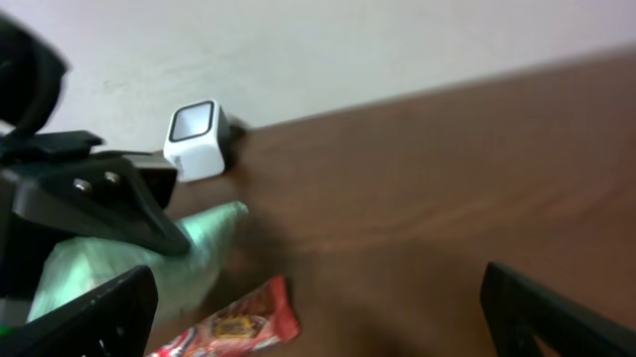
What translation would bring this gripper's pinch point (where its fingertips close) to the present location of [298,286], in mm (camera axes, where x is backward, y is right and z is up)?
(-196, -14, -63)

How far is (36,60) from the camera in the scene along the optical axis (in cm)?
19.9

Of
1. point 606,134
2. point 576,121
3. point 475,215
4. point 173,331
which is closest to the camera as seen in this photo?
point 173,331

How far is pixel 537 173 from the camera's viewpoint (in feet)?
1.087

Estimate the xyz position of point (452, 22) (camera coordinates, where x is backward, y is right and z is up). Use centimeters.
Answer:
(-50.6, 21.8, 24.6)

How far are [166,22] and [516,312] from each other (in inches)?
23.92

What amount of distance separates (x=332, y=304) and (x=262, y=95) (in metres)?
0.418

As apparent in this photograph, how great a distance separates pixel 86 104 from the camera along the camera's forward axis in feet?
1.985

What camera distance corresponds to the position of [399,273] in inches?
10.81

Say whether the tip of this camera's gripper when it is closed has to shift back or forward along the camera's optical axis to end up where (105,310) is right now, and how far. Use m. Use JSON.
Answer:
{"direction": "back", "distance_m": 0.023}

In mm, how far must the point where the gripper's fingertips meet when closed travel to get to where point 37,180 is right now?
139

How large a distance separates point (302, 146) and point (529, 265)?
1.123ft

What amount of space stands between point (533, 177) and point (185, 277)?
337 mm

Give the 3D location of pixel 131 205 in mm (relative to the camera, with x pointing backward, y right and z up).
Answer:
(-177, -101, -16)

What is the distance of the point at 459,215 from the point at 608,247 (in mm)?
109

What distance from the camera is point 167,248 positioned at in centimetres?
16.5

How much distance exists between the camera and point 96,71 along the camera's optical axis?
0.571m

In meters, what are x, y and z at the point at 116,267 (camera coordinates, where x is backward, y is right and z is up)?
(-0.146, -0.091, -0.041)

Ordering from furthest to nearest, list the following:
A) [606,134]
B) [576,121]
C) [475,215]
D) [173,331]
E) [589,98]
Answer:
[589,98] > [576,121] > [606,134] > [475,215] > [173,331]

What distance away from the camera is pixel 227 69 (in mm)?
559

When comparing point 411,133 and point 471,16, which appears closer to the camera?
point 411,133

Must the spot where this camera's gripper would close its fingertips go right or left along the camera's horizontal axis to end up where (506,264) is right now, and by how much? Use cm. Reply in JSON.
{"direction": "right", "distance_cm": 15.4}

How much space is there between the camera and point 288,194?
0.413 metres

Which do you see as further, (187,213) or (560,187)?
(187,213)

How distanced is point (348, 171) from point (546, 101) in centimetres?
29.2

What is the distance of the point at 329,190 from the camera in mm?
397

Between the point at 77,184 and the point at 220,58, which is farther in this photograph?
the point at 220,58
